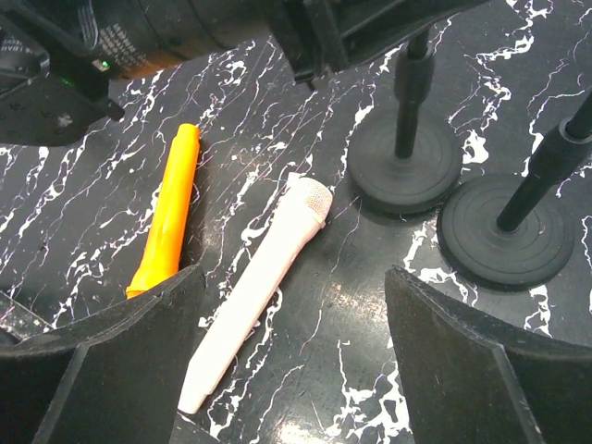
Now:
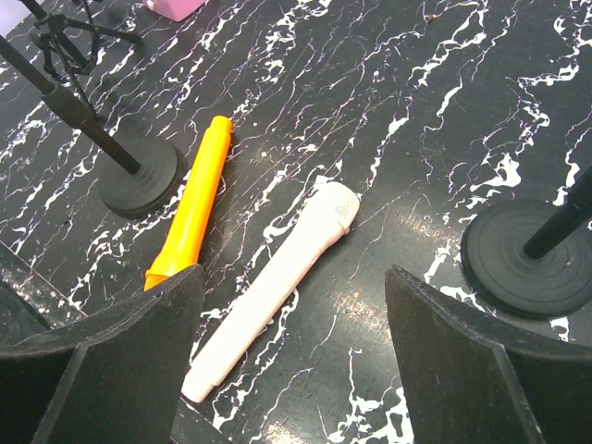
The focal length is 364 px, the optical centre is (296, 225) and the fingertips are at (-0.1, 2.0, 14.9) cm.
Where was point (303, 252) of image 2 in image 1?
[281, 251]
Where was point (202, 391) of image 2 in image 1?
[195, 402]
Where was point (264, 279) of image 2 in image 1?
[245, 282]
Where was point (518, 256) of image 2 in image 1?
[492, 231]
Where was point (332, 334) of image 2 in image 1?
[319, 329]
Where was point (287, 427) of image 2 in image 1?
[283, 427]
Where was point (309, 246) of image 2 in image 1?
[287, 244]
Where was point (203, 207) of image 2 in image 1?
[179, 217]
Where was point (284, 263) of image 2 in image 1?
[264, 263]
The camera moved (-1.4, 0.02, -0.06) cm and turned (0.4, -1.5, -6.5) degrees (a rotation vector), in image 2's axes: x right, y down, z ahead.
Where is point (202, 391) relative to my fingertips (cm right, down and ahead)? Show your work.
Match in image 1: (195, 402)
Lens distortion: small
Without the rotation = (195, 402) rotated by (-0.4, 1.5, 6.5) degrees = (185, 392)
Shift in x = 185 − 202 = -17 px
Pixels from centre = 185 − 296 = -111 px
Depth = (focal length × move right − pixels from centre × move ahead) ÷ shift = (364 × (-1.4) − (-111) × (-0.06)) ÷ (-17) = (-509.6 − 6.66) ÷ (-17) = -516.26 ÷ (-17) = 30.4 cm
Right of the camera ≈ -8.0 cm
Down from the camera ≈ 14.0 cm
Offset = (right, down, depth) − fingertips = (-8.0, 14.0, 30.4) − (-0.1, 2.0, 14.9) = (-7.9, 12.0, 15.5) cm
Between the fingers? no
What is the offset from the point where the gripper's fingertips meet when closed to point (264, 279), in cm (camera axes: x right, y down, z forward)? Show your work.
Match in image 1: (245, 282)
Lens distortion: small
Without the rotation = (245, 282) rotated by (-0.4, 1.5, 6.5) degrees = (248, 279)
Shift in x = 248 − 264 = -16 px
Pixels from centre = 248 − 296 = -48 px
Depth = (focal length × move right − pixels from centre × move ahead) ÷ shift = (364 × (-1.4) − (-48) × (-0.06)) ÷ (-16) = (-509.6 − 2.88) ÷ (-16) = -512.48 ÷ (-16) = 32.0 cm
Right of the camera = (x − centre x) × depth ÷ focal length = (264 − 296) × 32.0 ÷ 364 = -2.8 cm
Down from the camera = (y − centre y) × depth ÷ focal length = (279 − 225) × 32.0 ÷ 364 = 4.7 cm
Offset = (right, down, depth) − fingertips = (-2.8, 4.7, 32.0) − (-0.1, 2.0, 14.9) = (-2.7, 2.7, 17.1) cm
Between the fingers? no
